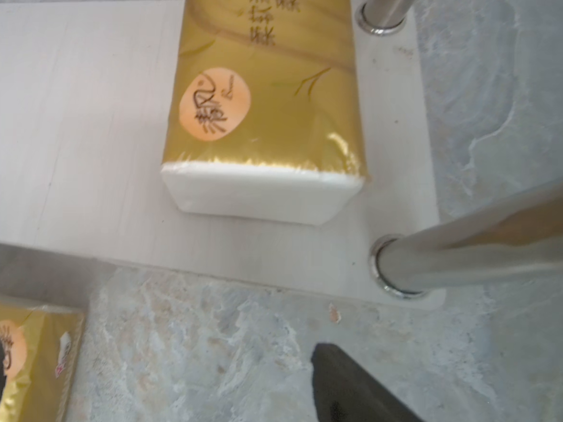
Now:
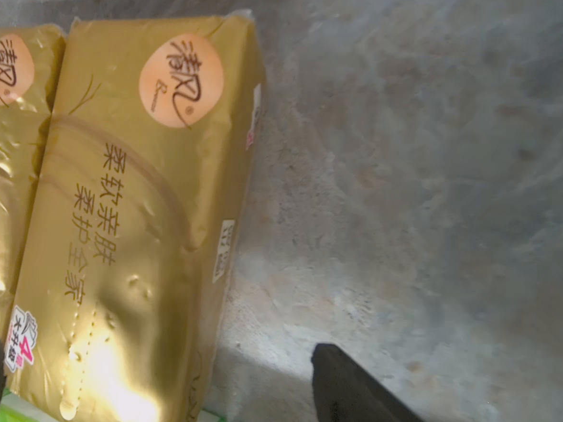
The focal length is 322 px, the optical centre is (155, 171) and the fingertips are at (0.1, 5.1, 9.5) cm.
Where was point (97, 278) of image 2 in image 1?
out of view
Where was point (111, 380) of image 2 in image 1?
out of view
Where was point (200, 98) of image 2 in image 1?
[10, 367]
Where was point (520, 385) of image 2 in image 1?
out of view
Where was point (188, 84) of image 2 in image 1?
[3, 357]
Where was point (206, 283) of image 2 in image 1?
out of view
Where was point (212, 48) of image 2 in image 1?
[21, 333]
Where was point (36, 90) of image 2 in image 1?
out of view
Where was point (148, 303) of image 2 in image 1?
out of view
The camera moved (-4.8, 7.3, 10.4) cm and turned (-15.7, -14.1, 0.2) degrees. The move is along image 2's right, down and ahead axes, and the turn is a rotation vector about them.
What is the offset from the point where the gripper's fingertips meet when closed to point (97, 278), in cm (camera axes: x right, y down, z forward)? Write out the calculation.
Match in image 1: out of view, so can't triangulate
Depth ≈ 13.0 cm
Right of the camera ≈ -2.3 cm
Down from the camera ≈ 4.0 cm
From the fingertips = (right, down, depth) - fingertips = (-2.3, 4.0, 13.0) - (0.1, 5.1, 9.5) = (-2.4, -1.1, 3.5) cm
Between the fingers? no
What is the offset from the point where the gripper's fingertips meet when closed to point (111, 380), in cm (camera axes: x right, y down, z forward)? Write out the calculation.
Match in image 1: out of view, so can't triangulate
Depth ≈ 12.4 cm
Right of the camera ≈ -1.7 cm
Down from the camera ≈ 7.5 cm
From the fingertips = (right, down, depth) - fingertips = (-1.7, 7.5, 12.4) - (0.1, 5.1, 9.5) = (-1.8, 2.4, 2.9) cm
Between the fingers? no
